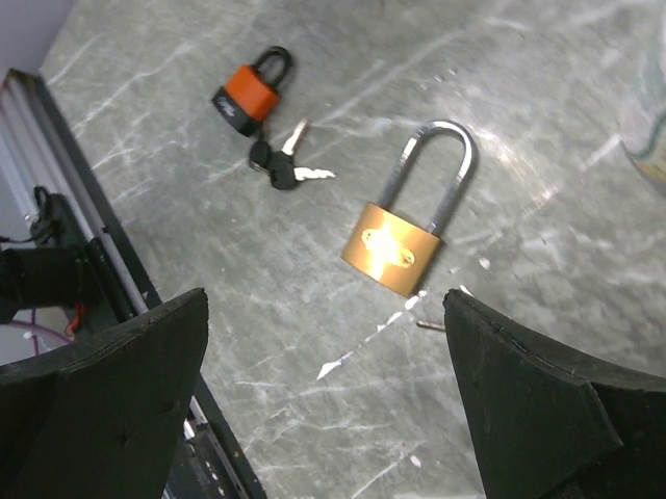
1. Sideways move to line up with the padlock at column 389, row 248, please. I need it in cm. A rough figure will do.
right: 4 cm
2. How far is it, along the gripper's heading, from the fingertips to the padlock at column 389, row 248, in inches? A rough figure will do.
4 in
